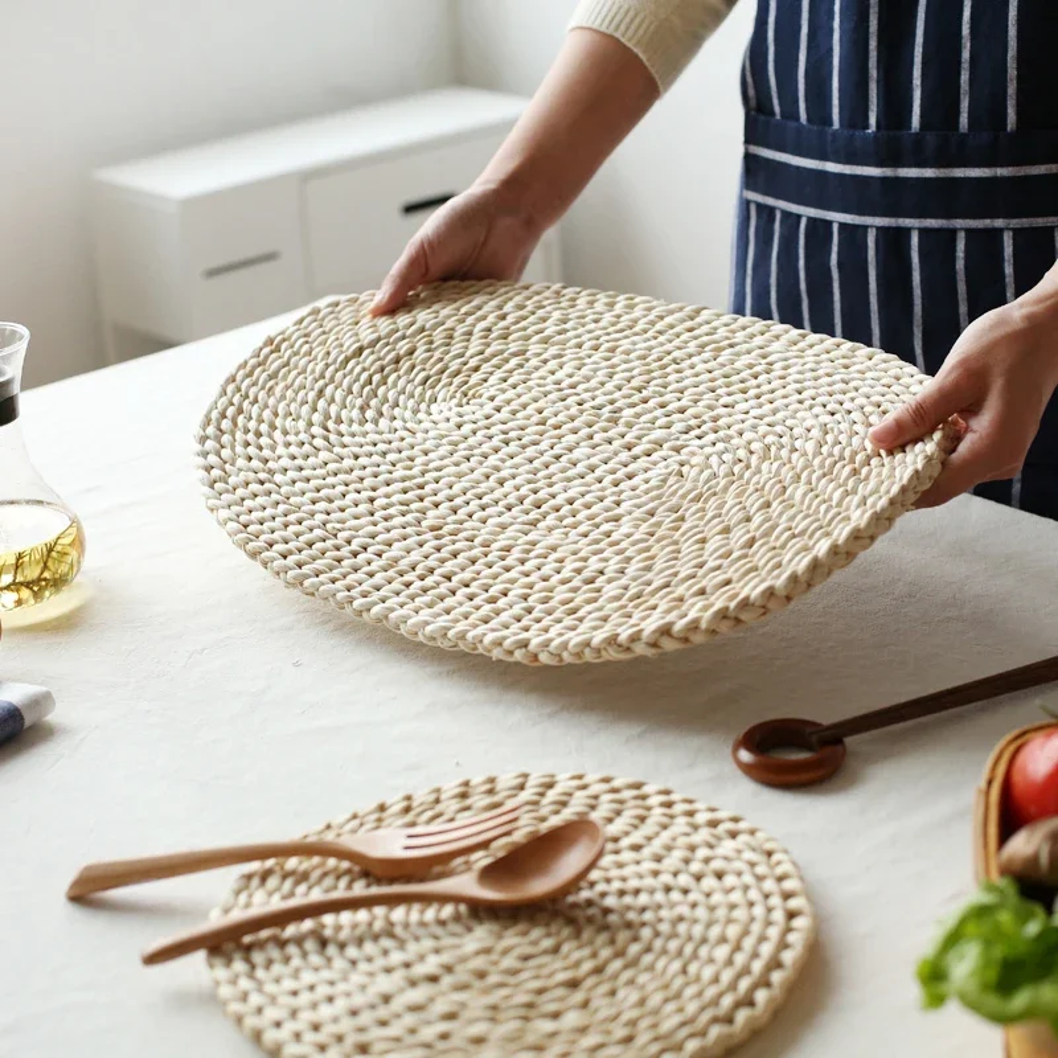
Operator: Find which of the point at [491, 7] and the wooden fork at [356, 851] lies farther from the camera. Reply in plain English.
Robot: From the camera's viewpoint, the farther of the point at [491, 7] and the wooden fork at [356, 851] is the point at [491, 7].
Operator: distance camera the white cabinet at [283, 216]
Answer in feet. Reply in plain English.
Robot: The distance from the camera to the white cabinet at [283, 216] comes out to 10.5 ft.
Operator: How far back from the lens is the wooden spoon at [472, 886]? Answer in feet. Reply in plain English.
Robot: The range from the camera to the wooden spoon at [472, 886] is 3.6 ft.
Operator: distance camera the large round woven placemat at [554, 468]
Answer in feet. Reply in plain English.
Robot: The camera sees the large round woven placemat at [554, 468] at a depth of 4.6 ft.
Operator: At what distance from the camera does the point at [64, 529] appear? Answer in feet. Reply in plain English.
Robot: From the look of it, the point at [64, 529] is 4.6 ft from the camera.
